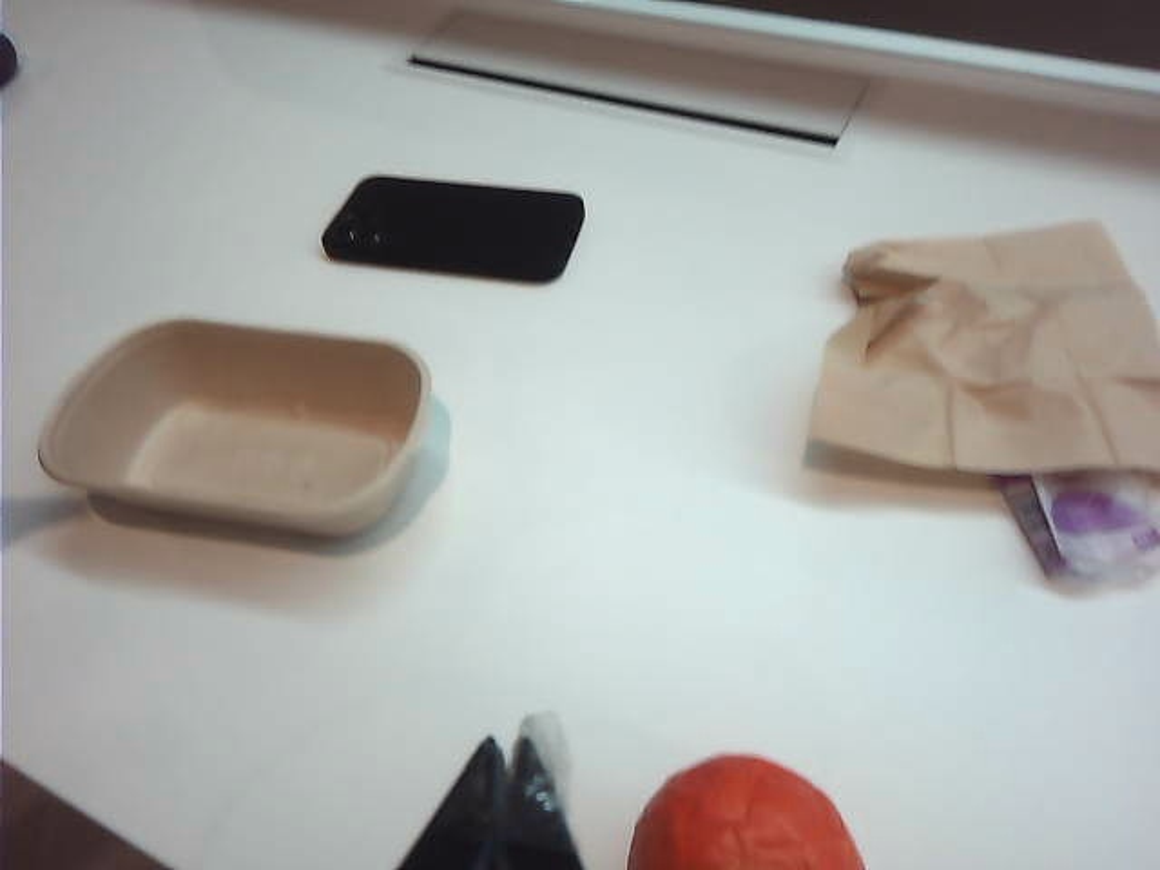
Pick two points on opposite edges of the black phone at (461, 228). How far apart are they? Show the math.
Actual size ≈ 16.7 cm
Opposite edges: (334, 217), (576, 239)
Apparent size = √((576 - 334)² + (239 - 217)²) = 243 px
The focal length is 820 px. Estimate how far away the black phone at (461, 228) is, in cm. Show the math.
Depth = focal length · actual size / apparent size = 820 · 16.7 / 243 = 56.4 cm
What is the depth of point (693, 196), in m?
0.56
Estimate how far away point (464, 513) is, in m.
0.41
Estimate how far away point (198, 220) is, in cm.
58.5
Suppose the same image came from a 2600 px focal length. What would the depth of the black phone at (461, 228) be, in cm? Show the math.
Depth = focal length · actual size / apparent size = 2600 · 16.7 / 243 = 178.7 cm
